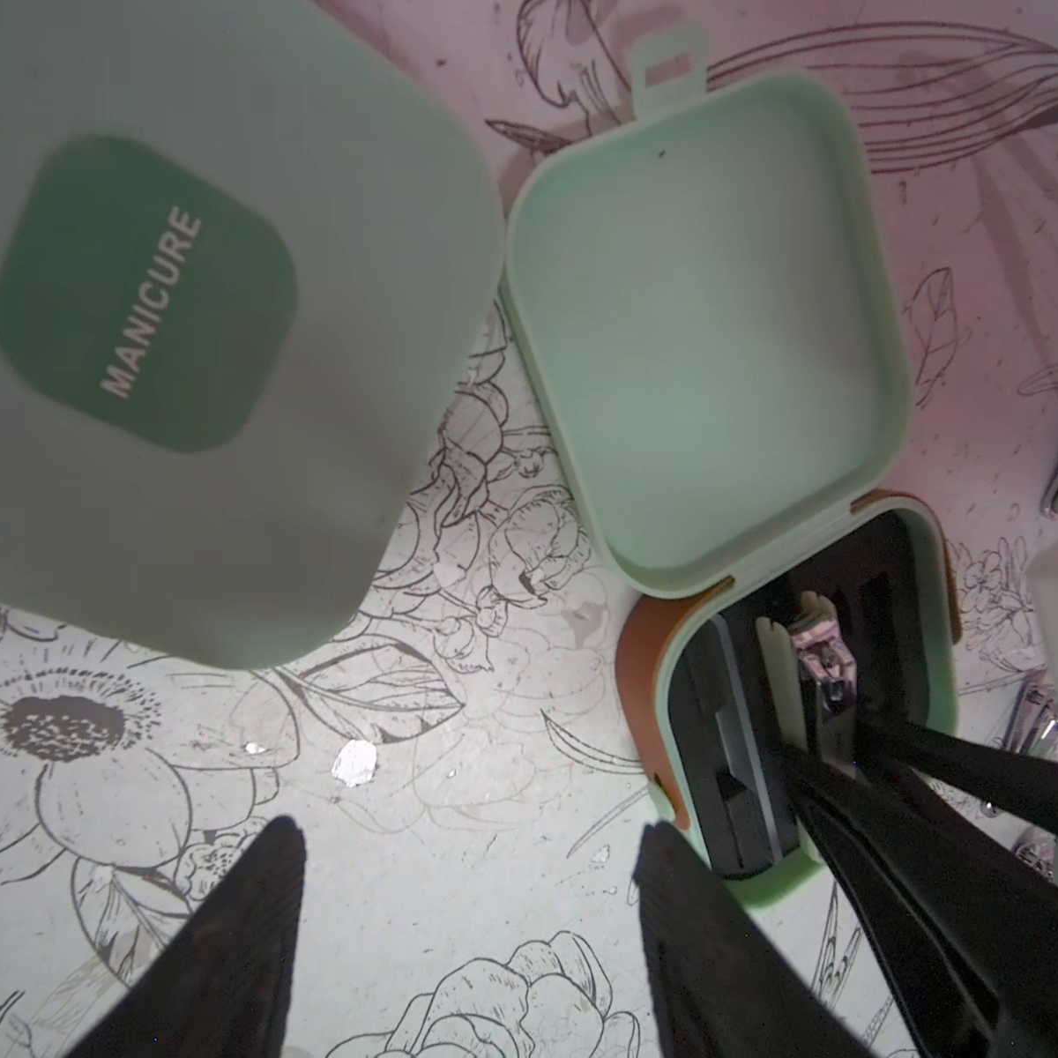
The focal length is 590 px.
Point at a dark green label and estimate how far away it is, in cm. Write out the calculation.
Pixel: (148, 288)
Edge pixels: (91, 414), (196, 178)
Size in the image = √((196 − 91)² + (414 − 178)²) = 258 px
Real size ≈ 4.0 cm
Depth = focal length × real size / size in the image = 590 × 4.0 / 258 = 9.1 cm
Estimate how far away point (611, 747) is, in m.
0.180
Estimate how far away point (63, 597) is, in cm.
10.1
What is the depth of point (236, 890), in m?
0.077
